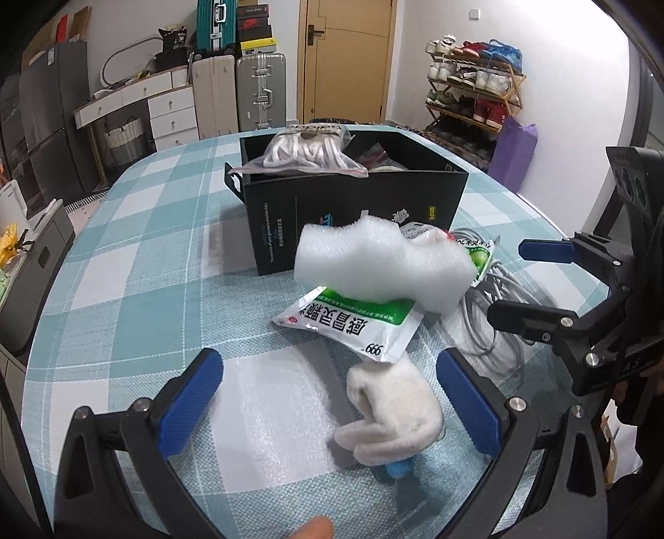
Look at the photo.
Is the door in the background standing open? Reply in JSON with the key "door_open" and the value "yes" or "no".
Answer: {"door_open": "no"}
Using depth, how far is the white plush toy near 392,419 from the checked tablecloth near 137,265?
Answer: About 23 cm
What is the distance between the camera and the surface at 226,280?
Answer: About 18 cm
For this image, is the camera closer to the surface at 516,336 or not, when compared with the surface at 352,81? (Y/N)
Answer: Y
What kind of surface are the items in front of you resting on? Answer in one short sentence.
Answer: They are resting on a table covered with a blue-green and white checked cloth.
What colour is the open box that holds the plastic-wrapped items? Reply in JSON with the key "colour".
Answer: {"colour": "black"}
